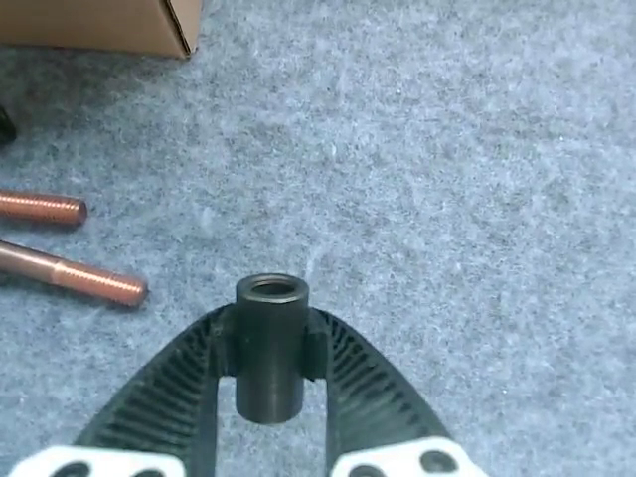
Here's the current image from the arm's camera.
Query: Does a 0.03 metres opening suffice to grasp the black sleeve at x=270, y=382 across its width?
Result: yes
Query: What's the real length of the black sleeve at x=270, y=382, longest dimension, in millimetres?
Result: I make the black sleeve at x=270, y=382 about 40 millimetres.
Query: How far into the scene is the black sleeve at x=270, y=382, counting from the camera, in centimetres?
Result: 11.8 centimetres, roughly.
